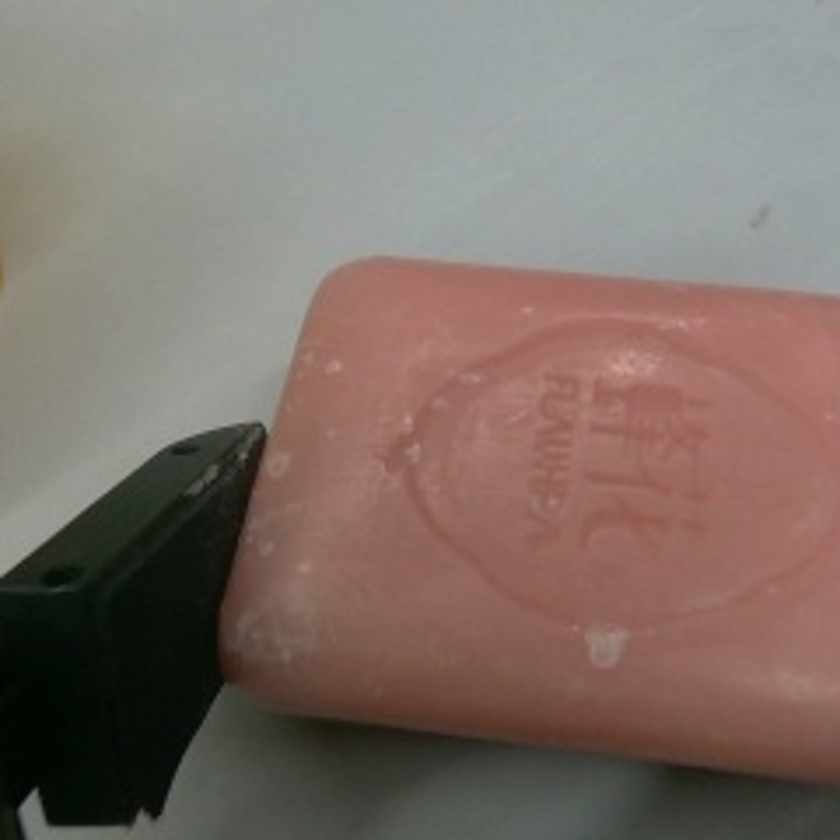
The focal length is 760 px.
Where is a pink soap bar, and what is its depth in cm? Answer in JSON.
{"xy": [617, 530], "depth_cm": 6.7}
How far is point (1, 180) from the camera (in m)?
0.13
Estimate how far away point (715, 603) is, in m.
0.07
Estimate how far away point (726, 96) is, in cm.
13.8
